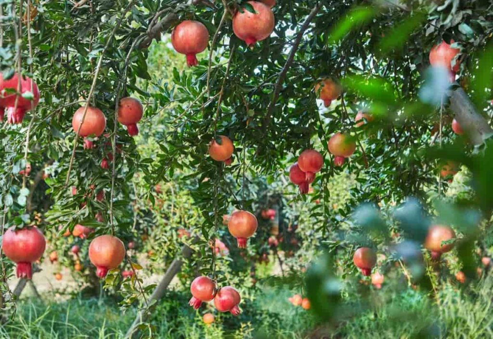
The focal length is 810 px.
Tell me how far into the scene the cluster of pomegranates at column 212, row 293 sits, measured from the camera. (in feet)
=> 7.6 ft
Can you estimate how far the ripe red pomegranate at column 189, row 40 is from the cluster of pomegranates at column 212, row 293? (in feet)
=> 2.5 ft
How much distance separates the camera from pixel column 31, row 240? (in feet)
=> 5.8 ft
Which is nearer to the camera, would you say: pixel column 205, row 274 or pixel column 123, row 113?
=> Pixel column 123, row 113
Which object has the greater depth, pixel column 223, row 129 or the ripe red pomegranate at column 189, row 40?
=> Pixel column 223, row 129
